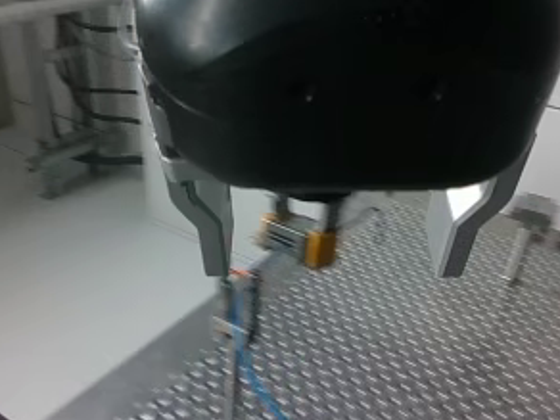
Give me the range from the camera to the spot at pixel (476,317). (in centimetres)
61.0 cm

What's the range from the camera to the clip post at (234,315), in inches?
15.5 in

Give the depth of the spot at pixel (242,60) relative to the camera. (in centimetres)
7.6 cm

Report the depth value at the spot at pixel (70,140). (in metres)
2.177 m

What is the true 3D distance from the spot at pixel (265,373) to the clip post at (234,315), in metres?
0.154 m

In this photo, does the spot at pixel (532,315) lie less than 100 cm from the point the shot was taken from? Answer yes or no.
yes

